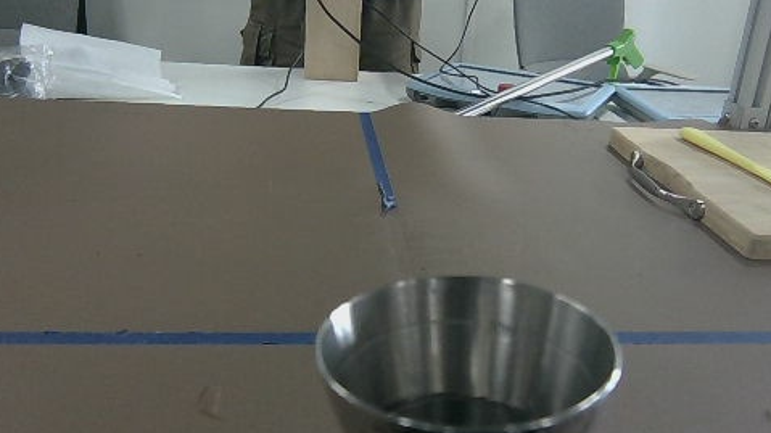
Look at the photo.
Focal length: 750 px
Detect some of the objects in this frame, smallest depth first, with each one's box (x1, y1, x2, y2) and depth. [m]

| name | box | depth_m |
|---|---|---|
| white paper sheet | [19, 24, 179, 100] | 1.055 |
| green clamp | [607, 29, 644, 80] | 1.336 |

